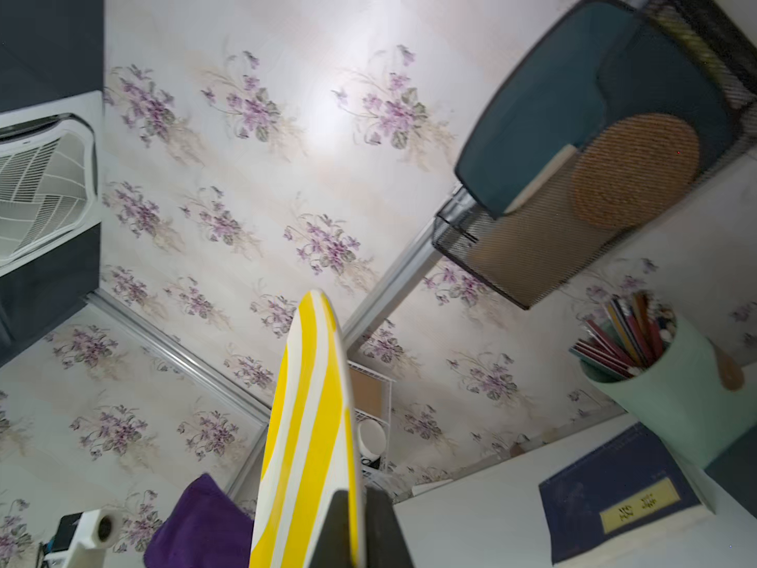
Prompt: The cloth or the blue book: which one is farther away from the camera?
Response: the blue book

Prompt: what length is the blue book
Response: about 180 millimeters

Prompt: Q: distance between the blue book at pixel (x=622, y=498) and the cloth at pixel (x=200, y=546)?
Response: about 493 millimeters

